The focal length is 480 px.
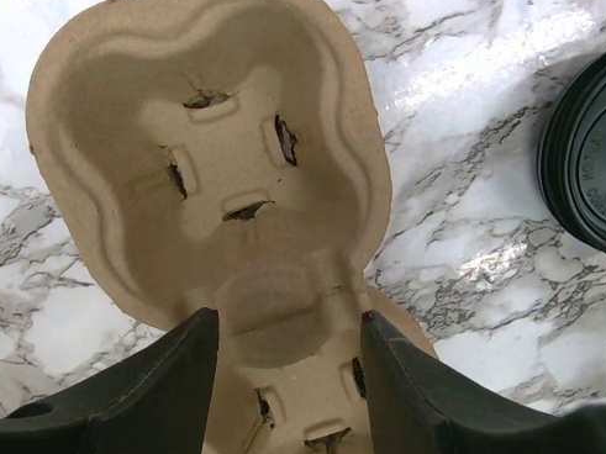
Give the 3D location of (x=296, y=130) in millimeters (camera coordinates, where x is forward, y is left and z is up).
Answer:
(182, 2, 36)

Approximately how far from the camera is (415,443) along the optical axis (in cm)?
6.7

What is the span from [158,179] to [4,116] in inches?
3.74

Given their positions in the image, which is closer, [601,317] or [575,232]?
[575,232]

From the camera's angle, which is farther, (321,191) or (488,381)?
(488,381)

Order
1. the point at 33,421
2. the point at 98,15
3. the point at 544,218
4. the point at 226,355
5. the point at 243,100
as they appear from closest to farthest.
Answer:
the point at 33,421 → the point at 98,15 → the point at 226,355 → the point at 243,100 → the point at 544,218

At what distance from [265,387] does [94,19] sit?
159 mm

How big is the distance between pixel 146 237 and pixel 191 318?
51 millimetres

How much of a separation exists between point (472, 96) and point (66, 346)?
0.228m

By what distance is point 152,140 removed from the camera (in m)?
0.175

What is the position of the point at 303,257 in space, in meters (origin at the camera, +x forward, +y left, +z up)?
(0.168, 0.000, -0.011)

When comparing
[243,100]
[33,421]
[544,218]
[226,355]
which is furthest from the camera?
[544,218]

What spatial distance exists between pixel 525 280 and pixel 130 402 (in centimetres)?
21.2

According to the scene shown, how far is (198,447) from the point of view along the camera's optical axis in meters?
0.114

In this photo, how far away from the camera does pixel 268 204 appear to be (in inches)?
7.85

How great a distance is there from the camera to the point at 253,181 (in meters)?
0.201

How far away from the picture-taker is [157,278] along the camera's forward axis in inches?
6.60

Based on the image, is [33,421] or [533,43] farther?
[533,43]

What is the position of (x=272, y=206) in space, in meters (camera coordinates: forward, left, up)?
(0.199, 0.013, 0.008)

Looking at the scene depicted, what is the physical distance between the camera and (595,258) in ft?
0.770

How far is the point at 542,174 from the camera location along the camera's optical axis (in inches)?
8.04

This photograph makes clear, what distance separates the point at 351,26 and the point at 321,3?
0.071 m

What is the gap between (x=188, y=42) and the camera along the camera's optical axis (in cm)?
15.1
